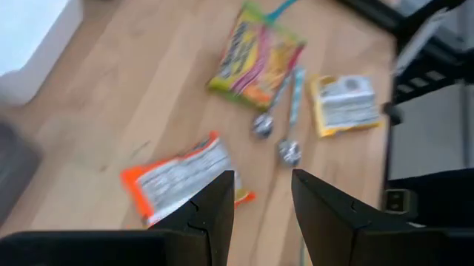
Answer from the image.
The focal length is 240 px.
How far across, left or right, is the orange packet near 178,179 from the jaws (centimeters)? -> Left: 9.0 cm.
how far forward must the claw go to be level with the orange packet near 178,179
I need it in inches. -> Approximately 7.0 in.
